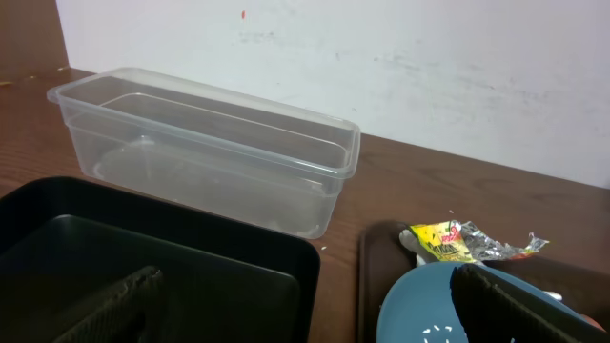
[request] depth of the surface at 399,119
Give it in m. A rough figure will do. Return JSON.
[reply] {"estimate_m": 0.60}
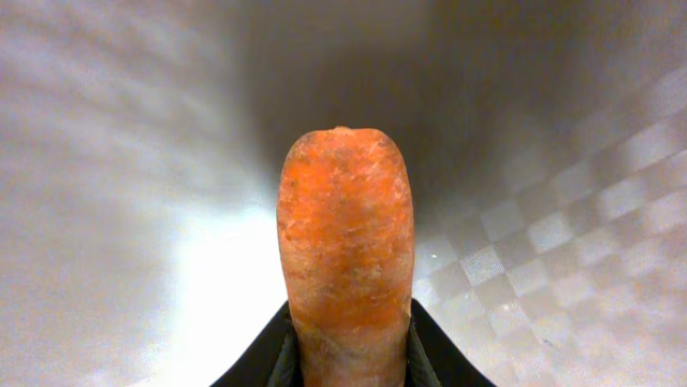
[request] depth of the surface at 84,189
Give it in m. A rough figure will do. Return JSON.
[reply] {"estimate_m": 0.11}
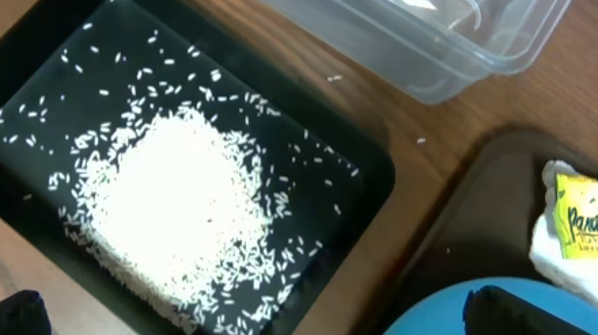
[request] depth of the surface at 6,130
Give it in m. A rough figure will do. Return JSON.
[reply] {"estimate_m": 0.30}
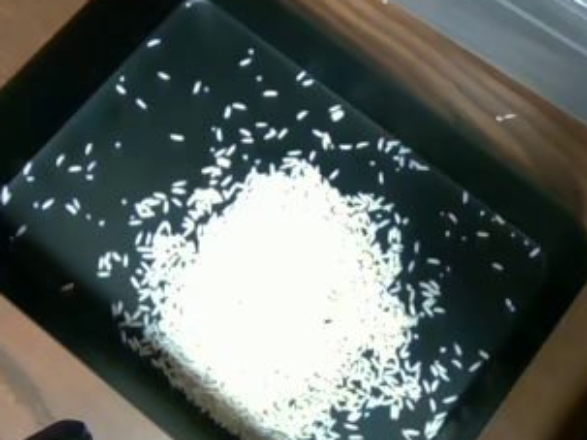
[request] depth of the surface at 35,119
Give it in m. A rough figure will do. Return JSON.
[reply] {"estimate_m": 0.34}
